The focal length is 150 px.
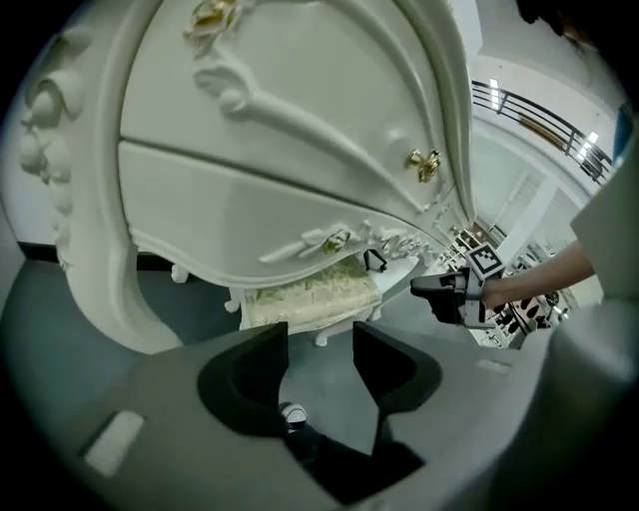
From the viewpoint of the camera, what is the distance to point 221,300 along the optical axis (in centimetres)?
57.4

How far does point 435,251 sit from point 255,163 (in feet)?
1.886

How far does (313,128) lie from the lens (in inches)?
2.50

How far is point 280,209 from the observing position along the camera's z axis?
0.297 feet

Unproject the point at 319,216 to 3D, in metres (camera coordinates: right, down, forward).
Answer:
(-0.002, -0.029, 0.109)

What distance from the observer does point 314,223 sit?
0.372ft

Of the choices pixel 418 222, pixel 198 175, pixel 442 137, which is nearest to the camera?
pixel 198 175

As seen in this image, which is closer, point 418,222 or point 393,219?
point 393,219

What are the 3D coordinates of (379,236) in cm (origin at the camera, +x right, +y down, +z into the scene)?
(7.6, -2.5, 19.0)

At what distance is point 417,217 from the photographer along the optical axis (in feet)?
0.765

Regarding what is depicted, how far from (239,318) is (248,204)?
65.5 cm

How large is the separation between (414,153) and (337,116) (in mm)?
88

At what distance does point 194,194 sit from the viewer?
0.066 meters

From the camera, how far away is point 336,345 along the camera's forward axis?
2.048 feet

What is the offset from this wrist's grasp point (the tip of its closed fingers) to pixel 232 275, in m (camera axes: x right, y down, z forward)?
(-0.079, -0.037, -0.001)

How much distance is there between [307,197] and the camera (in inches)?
3.73

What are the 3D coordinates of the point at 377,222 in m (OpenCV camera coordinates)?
(0.063, -0.037, 0.162)

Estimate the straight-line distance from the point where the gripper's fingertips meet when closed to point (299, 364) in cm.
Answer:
54.1

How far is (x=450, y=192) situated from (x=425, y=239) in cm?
13.4

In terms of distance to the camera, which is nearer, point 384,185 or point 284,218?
point 284,218

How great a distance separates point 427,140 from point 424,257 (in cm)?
45.1

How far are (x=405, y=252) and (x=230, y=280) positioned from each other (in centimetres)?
33.7

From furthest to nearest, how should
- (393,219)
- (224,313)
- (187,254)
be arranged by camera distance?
1. (224,313)
2. (393,219)
3. (187,254)

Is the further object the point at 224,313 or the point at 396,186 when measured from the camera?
the point at 224,313

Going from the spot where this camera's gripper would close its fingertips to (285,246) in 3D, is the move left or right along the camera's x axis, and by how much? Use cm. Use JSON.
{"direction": "left", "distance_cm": 3.7}

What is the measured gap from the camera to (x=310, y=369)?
0.498m

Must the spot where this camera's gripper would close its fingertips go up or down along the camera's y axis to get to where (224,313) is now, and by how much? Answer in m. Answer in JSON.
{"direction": "down", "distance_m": 0.195}
